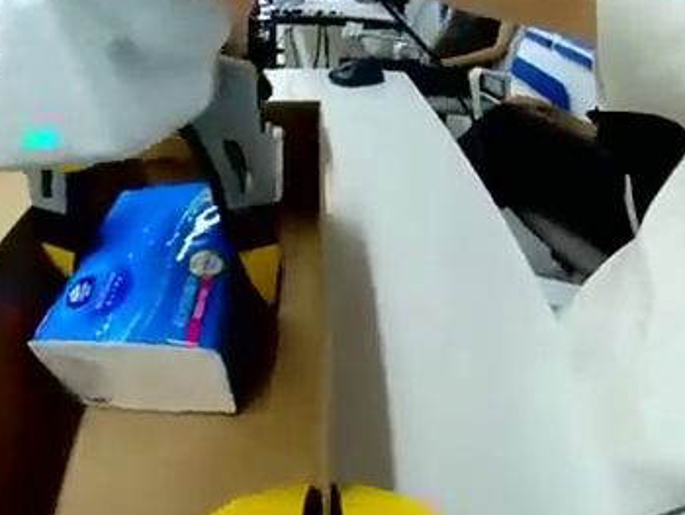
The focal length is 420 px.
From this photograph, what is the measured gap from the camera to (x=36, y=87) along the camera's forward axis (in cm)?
6.7

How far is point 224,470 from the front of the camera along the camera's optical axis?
0.155 meters

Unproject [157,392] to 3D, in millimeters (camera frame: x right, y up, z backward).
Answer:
(-82, -59, -162)

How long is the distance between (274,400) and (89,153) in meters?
0.144

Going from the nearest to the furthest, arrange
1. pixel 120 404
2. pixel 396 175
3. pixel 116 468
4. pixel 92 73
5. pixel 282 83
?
1. pixel 92 73
2. pixel 116 468
3. pixel 120 404
4. pixel 396 175
5. pixel 282 83

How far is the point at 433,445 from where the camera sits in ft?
0.609

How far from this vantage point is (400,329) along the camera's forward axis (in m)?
0.243

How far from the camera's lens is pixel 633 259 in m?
0.268

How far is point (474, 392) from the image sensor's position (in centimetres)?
21.1

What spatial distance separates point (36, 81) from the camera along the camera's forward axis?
67mm

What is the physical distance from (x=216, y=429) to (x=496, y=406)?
0.147 metres

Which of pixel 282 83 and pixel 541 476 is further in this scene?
pixel 282 83

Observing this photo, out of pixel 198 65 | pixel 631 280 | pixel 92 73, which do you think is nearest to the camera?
pixel 92 73

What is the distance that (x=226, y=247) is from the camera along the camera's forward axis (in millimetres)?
187

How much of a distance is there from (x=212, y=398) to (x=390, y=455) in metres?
0.089

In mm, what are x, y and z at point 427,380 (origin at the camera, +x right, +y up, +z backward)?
(48, -67, -216)

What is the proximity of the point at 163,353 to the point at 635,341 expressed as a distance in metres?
0.275

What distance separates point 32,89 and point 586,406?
284 mm

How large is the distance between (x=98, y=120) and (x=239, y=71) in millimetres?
75

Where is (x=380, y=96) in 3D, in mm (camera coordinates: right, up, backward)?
(61, 247, -597)

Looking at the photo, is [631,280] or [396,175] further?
[396,175]

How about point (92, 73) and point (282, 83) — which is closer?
point (92, 73)

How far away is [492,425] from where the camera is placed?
0.639ft
